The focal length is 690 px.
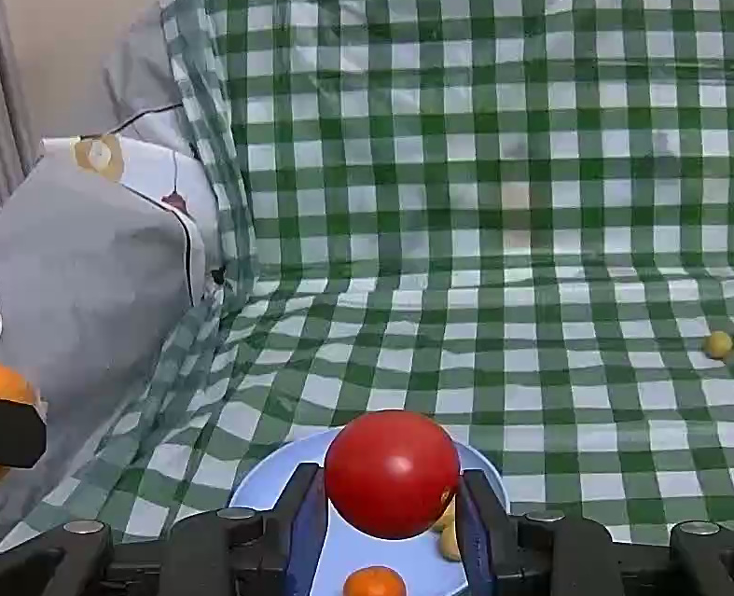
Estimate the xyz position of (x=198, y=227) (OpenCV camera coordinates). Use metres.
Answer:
(-0.191, -0.081, 0.773)

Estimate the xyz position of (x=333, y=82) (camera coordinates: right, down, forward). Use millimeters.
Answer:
(-41, -254, 796)

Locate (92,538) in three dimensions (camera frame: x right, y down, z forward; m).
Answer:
(-0.039, 0.034, 0.090)

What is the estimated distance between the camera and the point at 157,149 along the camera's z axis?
0.817 metres

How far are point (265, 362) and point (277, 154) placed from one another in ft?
0.908

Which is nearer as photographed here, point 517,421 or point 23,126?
point 517,421

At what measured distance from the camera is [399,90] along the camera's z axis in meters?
0.785

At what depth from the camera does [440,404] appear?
23.90 inches

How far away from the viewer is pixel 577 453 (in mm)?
526

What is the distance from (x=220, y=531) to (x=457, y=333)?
2.040 feet

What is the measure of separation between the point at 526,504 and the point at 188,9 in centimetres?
69.1

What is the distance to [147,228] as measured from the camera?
2.292 feet

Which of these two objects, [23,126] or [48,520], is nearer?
[48,520]

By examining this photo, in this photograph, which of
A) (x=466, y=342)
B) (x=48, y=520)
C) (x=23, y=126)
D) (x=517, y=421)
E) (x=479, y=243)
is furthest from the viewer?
(x=23, y=126)

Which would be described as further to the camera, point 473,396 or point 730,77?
point 730,77

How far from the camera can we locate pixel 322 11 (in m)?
0.786

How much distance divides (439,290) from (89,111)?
510 millimetres

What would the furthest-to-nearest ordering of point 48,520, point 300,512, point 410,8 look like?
point 410,8, point 48,520, point 300,512

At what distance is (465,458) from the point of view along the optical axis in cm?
51.1

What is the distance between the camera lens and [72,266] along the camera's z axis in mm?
600

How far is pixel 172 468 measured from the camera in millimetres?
531

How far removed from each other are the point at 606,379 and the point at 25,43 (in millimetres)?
1088

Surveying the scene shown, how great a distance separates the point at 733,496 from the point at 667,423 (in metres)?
0.096
